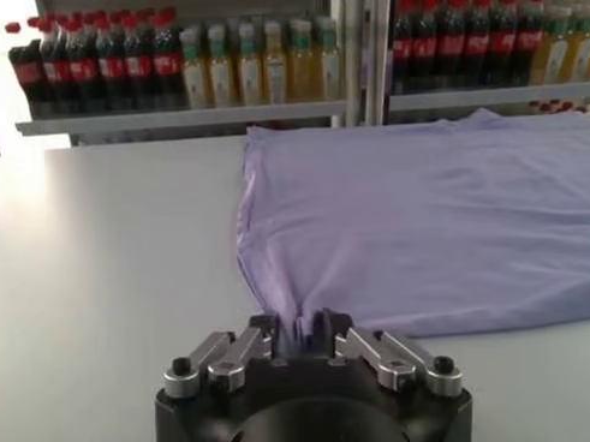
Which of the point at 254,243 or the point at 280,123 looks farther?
the point at 280,123

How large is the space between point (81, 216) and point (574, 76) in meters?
1.32

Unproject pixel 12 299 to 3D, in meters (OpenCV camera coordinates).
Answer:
(-0.193, 0.054, 0.259)

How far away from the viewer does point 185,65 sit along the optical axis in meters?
1.02

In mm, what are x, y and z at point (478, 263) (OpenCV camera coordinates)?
(134, 31, 294)

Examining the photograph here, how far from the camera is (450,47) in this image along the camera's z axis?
3.526 ft

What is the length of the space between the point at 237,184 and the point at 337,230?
14.1 cm

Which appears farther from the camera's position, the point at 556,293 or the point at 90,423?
the point at 556,293

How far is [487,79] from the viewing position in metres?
1.13

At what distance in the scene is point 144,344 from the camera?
0.23 m

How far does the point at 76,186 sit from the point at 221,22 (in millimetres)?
890

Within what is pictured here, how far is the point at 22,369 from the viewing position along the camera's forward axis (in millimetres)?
207

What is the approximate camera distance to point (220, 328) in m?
0.24

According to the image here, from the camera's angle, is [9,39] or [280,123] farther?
[280,123]

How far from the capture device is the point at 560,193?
38.3 centimetres

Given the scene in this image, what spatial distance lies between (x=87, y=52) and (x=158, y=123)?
0.780ft

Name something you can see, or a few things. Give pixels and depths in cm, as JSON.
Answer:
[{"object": "shirt", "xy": [468, 204], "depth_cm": 36.9}]

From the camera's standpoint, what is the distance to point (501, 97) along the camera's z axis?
1.12m
